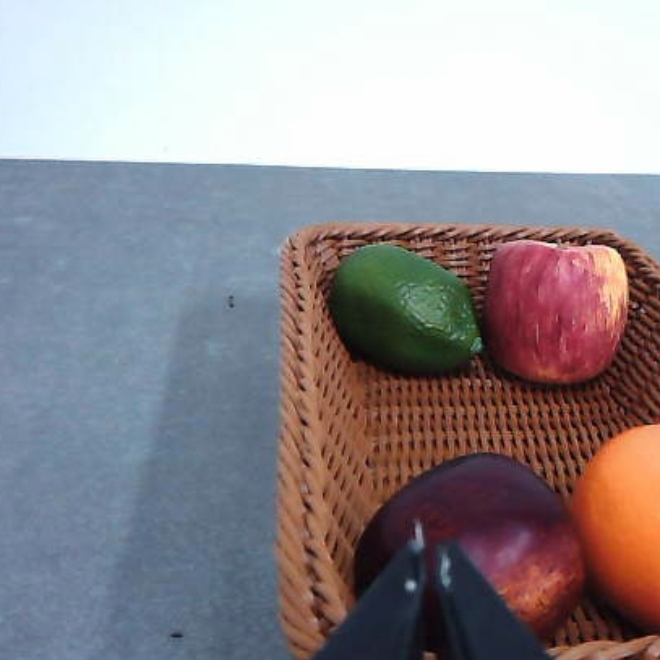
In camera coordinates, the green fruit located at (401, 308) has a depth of 34.8 cm.
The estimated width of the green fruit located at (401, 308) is 5.7 cm.
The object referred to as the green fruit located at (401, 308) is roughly 8.0 cm long.
